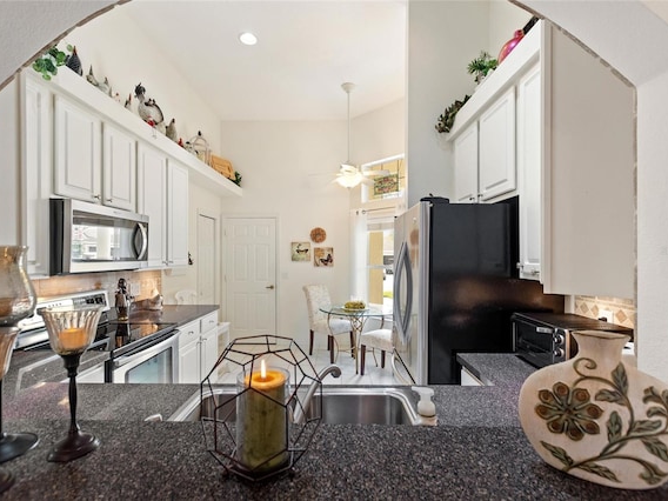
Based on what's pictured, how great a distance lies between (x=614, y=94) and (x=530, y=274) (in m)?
1.06

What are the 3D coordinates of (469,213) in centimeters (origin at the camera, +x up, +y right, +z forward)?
(22, 79, 201)

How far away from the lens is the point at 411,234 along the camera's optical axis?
220 centimetres

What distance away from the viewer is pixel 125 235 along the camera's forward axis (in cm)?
236

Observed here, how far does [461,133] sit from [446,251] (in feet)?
3.79

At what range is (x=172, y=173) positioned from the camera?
3.14 meters

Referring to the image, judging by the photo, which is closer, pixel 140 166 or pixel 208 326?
pixel 140 166

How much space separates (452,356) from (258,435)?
5.49 feet

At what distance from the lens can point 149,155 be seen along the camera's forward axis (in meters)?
2.76

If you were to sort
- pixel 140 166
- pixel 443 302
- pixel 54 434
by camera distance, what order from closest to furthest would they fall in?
pixel 54 434
pixel 443 302
pixel 140 166

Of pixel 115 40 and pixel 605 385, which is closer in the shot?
pixel 605 385

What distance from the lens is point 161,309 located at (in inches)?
119

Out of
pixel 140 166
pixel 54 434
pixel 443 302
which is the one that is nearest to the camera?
pixel 54 434

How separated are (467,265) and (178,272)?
3.06m

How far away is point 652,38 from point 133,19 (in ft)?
11.8

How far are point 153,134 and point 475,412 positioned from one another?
2.88 metres

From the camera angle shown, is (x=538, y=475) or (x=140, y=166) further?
(x=140, y=166)

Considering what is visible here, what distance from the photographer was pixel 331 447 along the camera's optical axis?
0.63 m

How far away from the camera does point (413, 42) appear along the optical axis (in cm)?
284

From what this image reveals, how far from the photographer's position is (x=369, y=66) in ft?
11.8

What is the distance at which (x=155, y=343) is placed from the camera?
2.15 metres

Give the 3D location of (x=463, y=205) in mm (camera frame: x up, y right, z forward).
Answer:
(264, 754, 1995)

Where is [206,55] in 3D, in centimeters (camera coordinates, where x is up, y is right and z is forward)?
(197, -130, 341)
